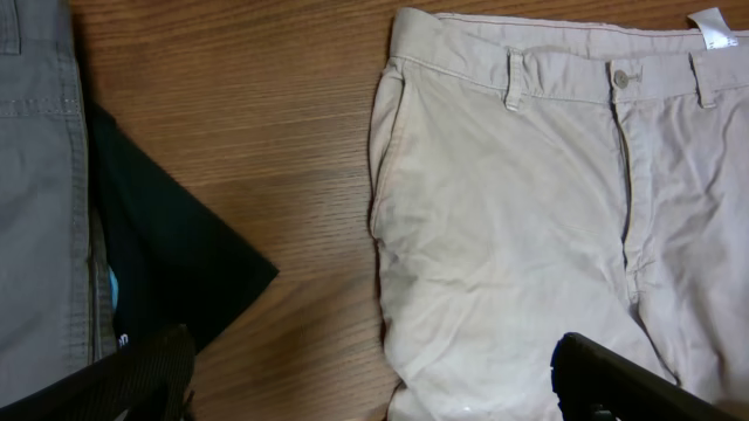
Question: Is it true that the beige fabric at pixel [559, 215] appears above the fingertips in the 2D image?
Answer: Yes.

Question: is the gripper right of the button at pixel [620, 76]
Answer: No.

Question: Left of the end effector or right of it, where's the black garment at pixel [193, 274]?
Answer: Left.

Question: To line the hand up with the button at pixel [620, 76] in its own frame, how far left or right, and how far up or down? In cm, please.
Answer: Right by 23.4 cm, up by 3.0 cm.

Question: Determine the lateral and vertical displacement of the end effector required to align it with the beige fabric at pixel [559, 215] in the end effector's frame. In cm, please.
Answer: Right by 16.9 cm, down by 8.5 cm.

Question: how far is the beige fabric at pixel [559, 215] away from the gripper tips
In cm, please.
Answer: Around 30.7 cm.

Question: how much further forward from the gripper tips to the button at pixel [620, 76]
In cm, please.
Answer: Around 31.1 cm.

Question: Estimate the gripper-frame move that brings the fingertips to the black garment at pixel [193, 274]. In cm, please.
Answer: Left by 14.5 cm, down by 10.5 cm, forward by 17.8 cm.

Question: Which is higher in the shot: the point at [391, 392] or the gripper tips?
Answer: The gripper tips.

